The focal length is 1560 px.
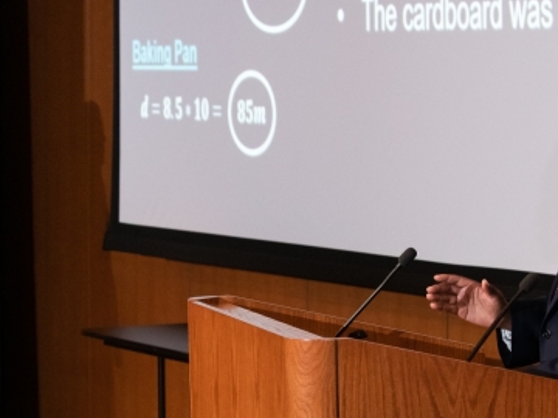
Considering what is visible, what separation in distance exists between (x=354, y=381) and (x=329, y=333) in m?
0.43

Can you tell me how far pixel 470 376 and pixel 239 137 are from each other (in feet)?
10.7

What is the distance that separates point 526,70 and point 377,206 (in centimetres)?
77

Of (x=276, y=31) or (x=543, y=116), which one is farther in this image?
(x=276, y=31)

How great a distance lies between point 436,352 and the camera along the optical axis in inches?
104

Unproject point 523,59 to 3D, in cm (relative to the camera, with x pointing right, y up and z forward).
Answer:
(66, 41, 427)

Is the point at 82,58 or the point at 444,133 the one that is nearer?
the point at 444,133

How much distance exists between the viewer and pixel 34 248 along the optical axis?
6957mm

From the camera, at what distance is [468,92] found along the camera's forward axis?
4442 millimetres

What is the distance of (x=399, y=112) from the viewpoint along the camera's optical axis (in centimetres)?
472

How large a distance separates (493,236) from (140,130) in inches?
76.6

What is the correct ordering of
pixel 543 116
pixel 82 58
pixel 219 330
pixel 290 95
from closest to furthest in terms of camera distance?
pixel 219 330 < pixel 543 116 < pixel 290 95 < pixel 82 58

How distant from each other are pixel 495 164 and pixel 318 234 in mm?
885

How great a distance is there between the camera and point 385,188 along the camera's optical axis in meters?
4.79

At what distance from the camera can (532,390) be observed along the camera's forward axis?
2.25 m

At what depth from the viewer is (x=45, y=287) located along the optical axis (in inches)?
272

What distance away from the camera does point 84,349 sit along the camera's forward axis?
671 centimetres

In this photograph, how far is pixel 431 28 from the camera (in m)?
4.59

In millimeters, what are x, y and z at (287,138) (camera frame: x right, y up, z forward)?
(28, 236, 5208)

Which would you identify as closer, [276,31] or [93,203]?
[276,31]

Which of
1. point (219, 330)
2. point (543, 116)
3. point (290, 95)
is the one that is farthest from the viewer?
point (290, 95)

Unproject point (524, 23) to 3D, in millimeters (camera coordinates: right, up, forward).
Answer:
(666, 503, 4255)

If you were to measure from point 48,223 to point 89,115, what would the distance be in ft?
1.98
